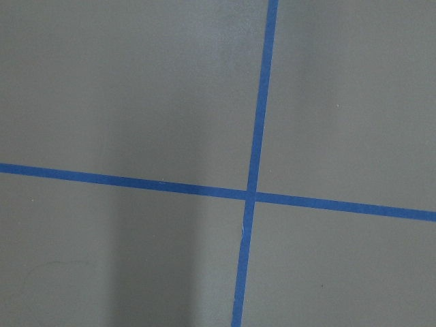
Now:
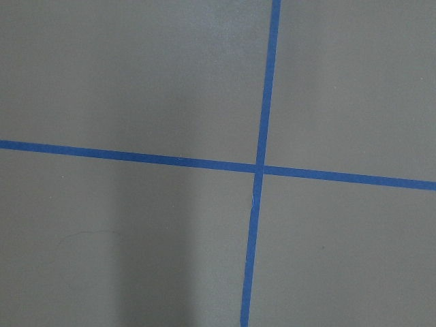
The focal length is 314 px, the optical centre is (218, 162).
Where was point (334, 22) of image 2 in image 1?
[338, 32]
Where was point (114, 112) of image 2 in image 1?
[90, 131]
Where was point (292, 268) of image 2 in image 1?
[286, 308]
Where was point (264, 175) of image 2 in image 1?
[256, 203]
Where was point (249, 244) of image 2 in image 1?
[238, 280]
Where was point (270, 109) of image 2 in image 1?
[263, 129]
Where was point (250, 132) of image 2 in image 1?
[241, 154]
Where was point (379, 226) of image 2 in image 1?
[386, 263]
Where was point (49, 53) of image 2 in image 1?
[21, 65]
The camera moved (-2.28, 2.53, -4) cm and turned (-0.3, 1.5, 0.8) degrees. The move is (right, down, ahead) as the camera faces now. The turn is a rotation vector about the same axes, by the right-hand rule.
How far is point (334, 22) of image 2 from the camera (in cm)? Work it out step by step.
Match in image 1: (338, 32)
Lens distortion: small
Corrected for the turn = (338, 32) rotated by (0.3, -1.5, -0.8) degrees = (327, 30)
Disparity in y = 30 - 22 = 8 px, too small to triangulate
Depth by eye ≈ 37.1 cm
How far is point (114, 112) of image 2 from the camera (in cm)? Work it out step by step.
Match in image 1: (90, 131)
Lens distortion: small
Corrected for the turn = (90, 131) rotated by (0.3, -1.5, -0.8) degrees = (80, 131)
Disparity in x = 80 - 114 = -34 px
Pixels from centre = 80 - 218 = -138 px
Depth = (focal length × move right - pixels from centre × move ahead) / disparity = (314 × (-2.28) - (-138) × (-4)) / (-34) = (-715.92 - 552) / (-34) = -1267.92 / (-34) = 37.3 cm
